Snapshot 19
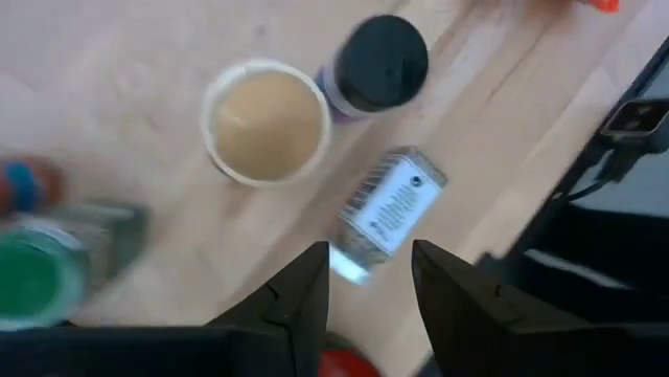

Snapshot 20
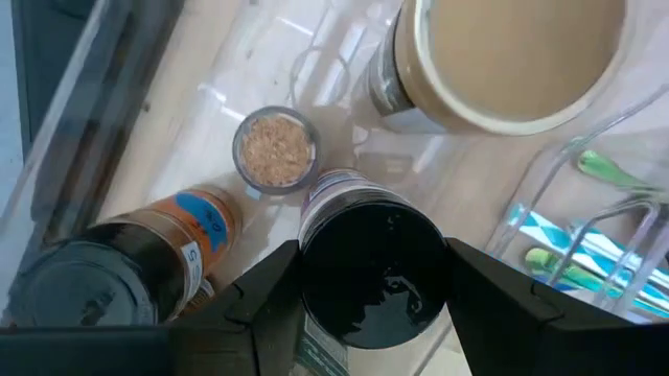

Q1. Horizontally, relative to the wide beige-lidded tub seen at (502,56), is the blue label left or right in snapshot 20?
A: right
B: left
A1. B

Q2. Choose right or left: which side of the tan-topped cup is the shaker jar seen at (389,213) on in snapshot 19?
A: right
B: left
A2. A

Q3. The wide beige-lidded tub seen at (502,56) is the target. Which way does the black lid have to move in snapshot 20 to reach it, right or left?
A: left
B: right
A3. B

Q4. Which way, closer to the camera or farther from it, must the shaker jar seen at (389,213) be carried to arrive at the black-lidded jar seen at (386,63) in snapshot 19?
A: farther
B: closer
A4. B

